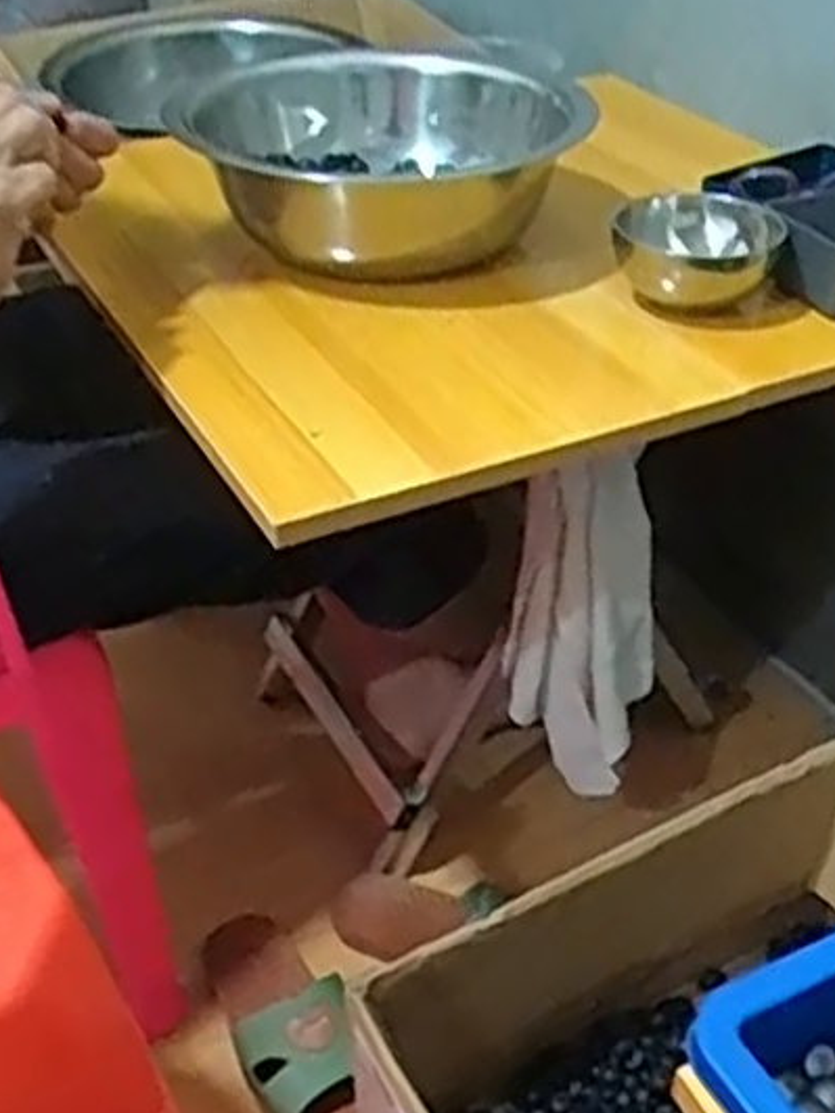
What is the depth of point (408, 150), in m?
0.904
